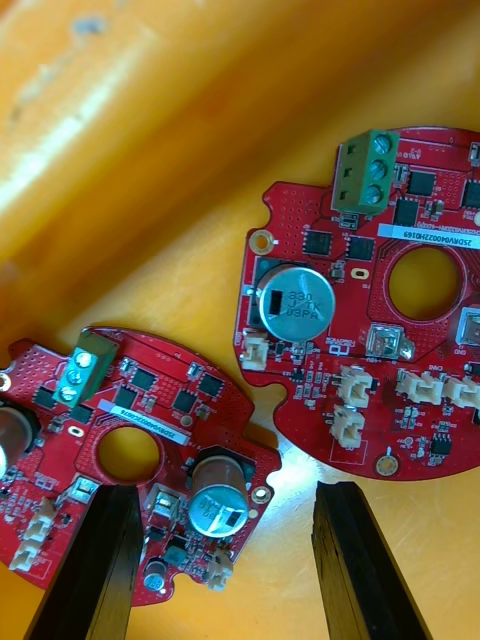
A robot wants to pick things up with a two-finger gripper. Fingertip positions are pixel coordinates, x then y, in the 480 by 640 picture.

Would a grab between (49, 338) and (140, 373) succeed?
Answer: Yes

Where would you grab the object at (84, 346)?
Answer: [[47, 341], [136, 380]]

